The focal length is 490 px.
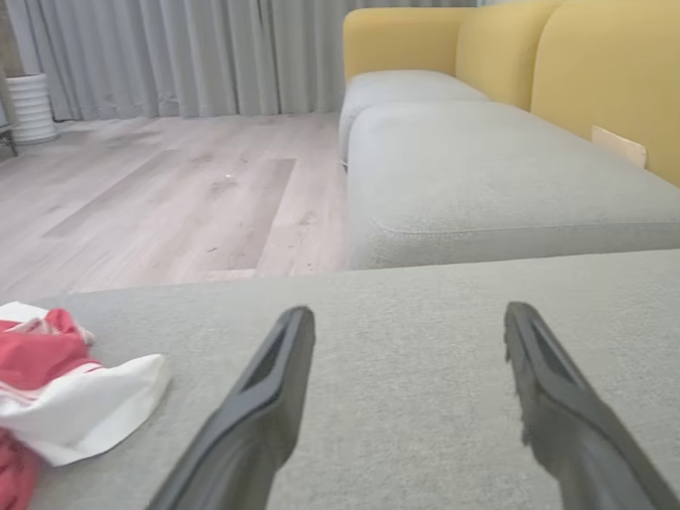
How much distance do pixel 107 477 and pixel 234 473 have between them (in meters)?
0.24

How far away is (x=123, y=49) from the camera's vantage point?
3.69m

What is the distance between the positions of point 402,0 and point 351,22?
3.170 feet

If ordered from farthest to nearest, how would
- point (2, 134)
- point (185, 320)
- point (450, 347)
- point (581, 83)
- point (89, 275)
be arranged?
point (2, 134), point (89, 275), point (581, 83), point (185, 320), point (450, 347)

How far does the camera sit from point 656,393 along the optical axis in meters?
0.27

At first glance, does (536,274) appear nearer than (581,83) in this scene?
Yes

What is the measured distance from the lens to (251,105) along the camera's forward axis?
3810 mm

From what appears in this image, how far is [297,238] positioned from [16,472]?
4.302 feet

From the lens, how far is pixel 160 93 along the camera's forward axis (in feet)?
12.47

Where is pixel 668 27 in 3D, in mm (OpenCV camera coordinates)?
(625, -439, 868)

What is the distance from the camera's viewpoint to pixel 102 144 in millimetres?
3044

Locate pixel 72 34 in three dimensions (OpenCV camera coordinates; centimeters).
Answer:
(-182.4, -151.7, 365.1)

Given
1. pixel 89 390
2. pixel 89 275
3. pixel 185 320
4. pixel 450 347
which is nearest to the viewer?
pixel 89 390

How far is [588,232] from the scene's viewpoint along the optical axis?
0.66 metres

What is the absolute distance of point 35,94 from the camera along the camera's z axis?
3058 mm

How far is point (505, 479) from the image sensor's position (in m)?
0.24

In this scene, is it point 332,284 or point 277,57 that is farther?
point 277,57

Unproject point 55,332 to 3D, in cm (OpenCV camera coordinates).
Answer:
(-19.6, 5.4, 36.4)

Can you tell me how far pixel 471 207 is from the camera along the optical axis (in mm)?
701

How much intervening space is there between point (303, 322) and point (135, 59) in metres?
4.13

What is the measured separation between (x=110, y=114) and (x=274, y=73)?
1.25m

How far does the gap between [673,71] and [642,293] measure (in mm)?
693

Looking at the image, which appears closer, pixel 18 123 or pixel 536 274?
pixel 536 274
